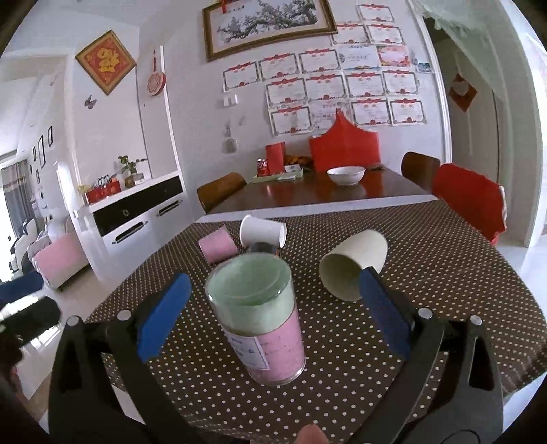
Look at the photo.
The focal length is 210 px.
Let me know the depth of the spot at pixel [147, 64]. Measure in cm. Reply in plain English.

Relative to the camera, the spot at pixel [147, 64] sits at a depth of 131.4 cm.

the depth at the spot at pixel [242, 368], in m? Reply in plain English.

In this image, the depth of the spot at pixel [242, 368] is roughly 0.194 m.

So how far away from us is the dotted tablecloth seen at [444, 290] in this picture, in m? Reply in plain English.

Relative to the camera, the dotted tablecloth seen at [444, 290] sits at a depth of 0.220 m.

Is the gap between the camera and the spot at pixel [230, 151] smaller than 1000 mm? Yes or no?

No

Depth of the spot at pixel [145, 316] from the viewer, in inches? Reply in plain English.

In this image, the depth of the spot at pixel [145, 316] is roughly 2.6 in.

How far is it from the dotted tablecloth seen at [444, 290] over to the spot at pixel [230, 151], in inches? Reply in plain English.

Between the dotted tablecloth seen at [444, 290] and the spot at pixel [230, 151], the distance is 60.0 in.

